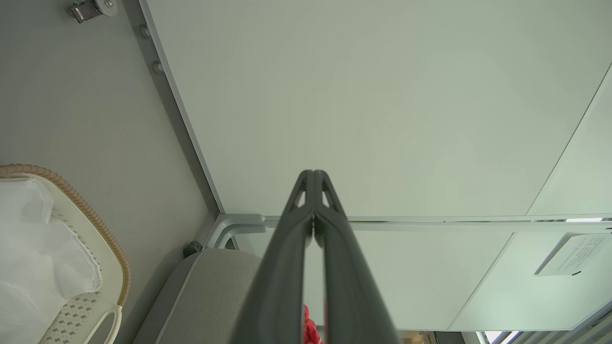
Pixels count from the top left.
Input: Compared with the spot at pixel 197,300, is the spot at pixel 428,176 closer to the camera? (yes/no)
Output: no
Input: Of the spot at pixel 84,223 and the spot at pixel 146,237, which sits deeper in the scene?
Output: the spot at pixel 146,237
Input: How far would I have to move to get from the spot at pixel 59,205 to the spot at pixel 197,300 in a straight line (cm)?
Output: 39 centimetres
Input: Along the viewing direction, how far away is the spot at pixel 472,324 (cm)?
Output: 131 centimetres
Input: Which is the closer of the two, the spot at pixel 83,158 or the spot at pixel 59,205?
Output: the spot at pixel 59,205
